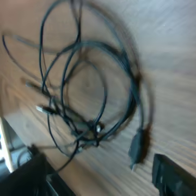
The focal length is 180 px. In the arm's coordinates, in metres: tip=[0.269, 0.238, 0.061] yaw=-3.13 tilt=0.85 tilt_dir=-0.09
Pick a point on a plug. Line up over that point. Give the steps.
Plug: pixel (136, 144)
Spot straight below the gripper: (172, 120)
Gap right in the picture ≈ -0.029 m
Gap up in the picture ≈ -0.037 m
Picture right, in the arm's axes = (cos(yaw), sin(yaw)) = (cos(-3.13), sin(-3.13)) = (-1.000, -0.012)
Picture up, in the arm's axes = (-sin(yaw), cos(yaw)) = (0.012, -1.000)
Move = gap right × picture right + gap up × picture up = -0.029 × (-1.000, -0.012) + (-0.037) × (0.012, -1.000) = (0.029, 0.037) m
Target = tip + move = (0.269, 0.238) + (0.029, 0.037) = (0.298, 0.275) m
Length of the move = √(0.029² + 0.037²) = 0.047 m
Already lined up (within 0.02 m)? 0.047 ≥ 0.02, so no
